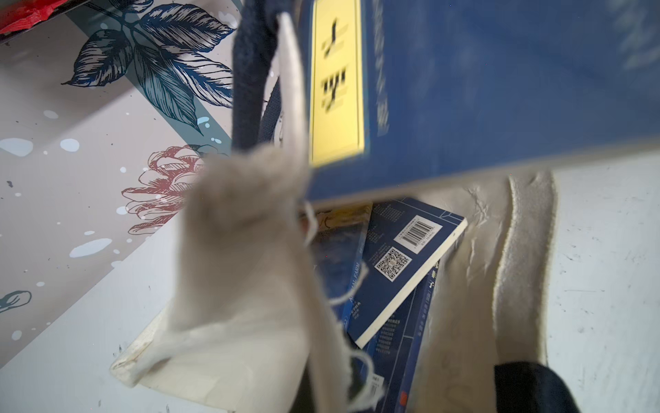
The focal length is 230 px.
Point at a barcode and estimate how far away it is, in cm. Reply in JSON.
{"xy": [420, 230], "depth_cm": 21.5}
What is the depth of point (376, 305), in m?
0.192
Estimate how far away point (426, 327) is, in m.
0.185
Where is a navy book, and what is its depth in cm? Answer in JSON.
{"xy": [393, 347], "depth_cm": 17.5}
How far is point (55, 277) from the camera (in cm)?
46.5
